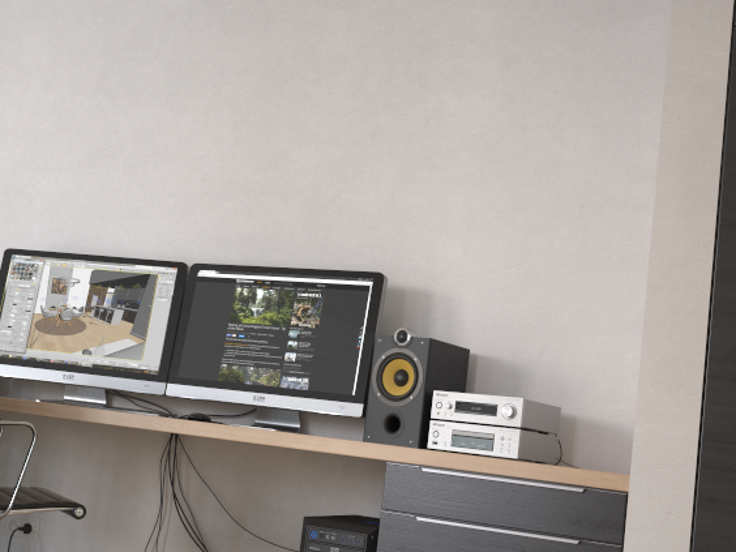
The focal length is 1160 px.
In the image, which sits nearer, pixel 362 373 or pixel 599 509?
pixel 599 509

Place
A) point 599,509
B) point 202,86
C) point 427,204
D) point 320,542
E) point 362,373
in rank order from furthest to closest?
point 202,86, point 427,204, point 362,373, point 320,542, point 599,509

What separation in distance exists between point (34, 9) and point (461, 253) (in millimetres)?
1990

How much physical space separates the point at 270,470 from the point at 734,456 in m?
1.56

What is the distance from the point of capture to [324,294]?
3694 millimetres

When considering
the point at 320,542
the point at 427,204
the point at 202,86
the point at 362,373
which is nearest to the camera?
the point at 320,542

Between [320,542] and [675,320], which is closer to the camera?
[675,320]

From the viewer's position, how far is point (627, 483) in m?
2.88

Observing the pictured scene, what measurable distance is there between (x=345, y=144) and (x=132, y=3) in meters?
1.06

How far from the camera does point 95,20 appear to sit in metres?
4.34

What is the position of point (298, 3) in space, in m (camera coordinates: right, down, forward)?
(-0.25, -0.96, 4.08)

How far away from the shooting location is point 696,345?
9.46 feet

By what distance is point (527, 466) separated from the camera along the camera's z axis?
2.96 meters

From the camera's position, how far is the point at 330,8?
4037 millimetres

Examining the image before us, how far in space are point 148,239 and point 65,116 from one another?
2.04 ft

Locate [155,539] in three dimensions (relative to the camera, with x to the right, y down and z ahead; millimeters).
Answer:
(-720, 896, 3880)

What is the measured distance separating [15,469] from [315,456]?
1160mm

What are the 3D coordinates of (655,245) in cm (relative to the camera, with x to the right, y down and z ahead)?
(72, -7, 296)

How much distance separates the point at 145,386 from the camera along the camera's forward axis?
12.6ft

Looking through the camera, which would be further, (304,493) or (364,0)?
(364,0)

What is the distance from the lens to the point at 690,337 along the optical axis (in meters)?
2.89

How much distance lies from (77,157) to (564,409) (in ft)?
6.57

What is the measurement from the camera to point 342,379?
3585 mm
